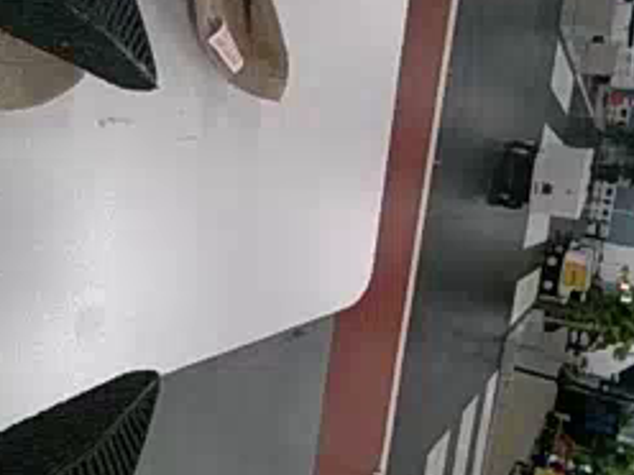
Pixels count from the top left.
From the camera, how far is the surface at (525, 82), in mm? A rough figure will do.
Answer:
Approximately 4909 mm.
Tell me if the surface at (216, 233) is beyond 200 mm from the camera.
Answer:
Yes.
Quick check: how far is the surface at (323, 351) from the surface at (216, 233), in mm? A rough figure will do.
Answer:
Approximately 2005 mm.
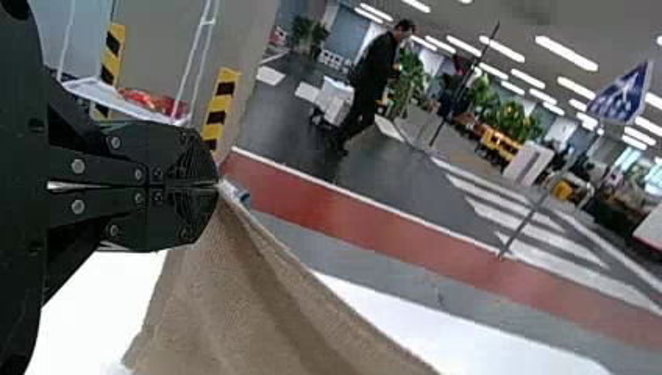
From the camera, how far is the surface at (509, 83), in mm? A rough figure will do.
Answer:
Approximately 7372 mm.
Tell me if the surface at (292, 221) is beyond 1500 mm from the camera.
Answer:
Yes.
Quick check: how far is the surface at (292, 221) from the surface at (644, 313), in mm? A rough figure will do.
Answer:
Approximately 4152 mm.
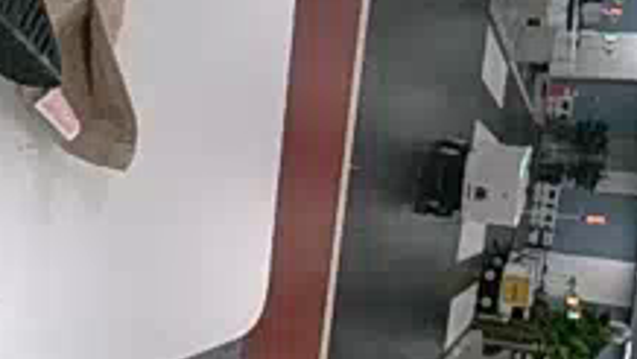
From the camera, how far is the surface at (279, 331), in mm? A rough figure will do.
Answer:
Approximately 2568 mm.
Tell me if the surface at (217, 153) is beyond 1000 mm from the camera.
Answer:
No.
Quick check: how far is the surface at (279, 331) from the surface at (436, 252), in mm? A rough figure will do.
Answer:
Approximately 3252 mm.
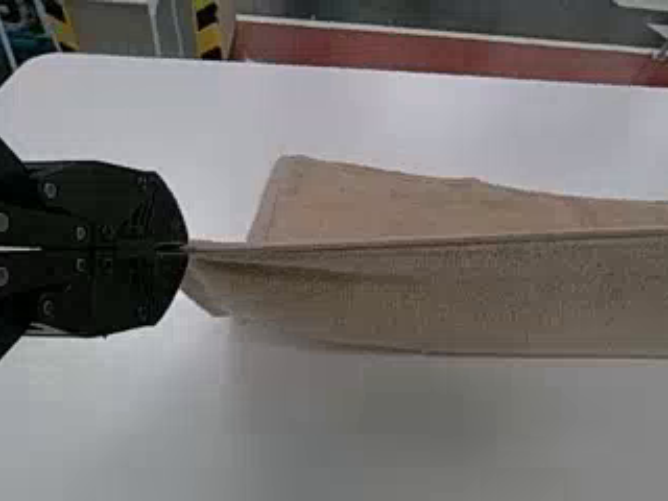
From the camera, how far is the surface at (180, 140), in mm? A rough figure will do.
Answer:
Approximately 470 mm.
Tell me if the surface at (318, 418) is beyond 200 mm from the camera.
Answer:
Yes.
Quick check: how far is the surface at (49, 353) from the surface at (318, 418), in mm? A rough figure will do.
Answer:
Approximately 199 mm.
